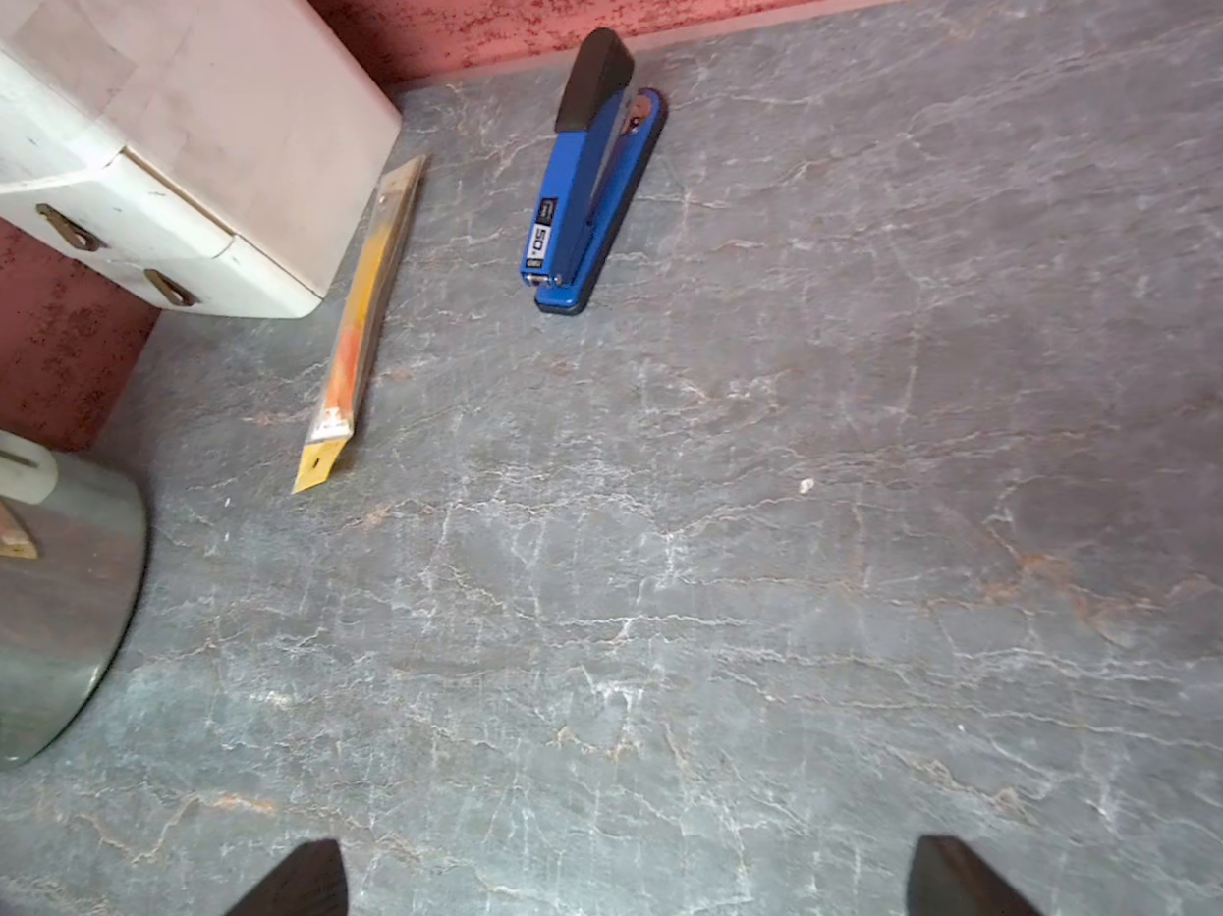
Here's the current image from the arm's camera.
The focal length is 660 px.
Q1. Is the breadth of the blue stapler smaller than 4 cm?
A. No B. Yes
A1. A. No

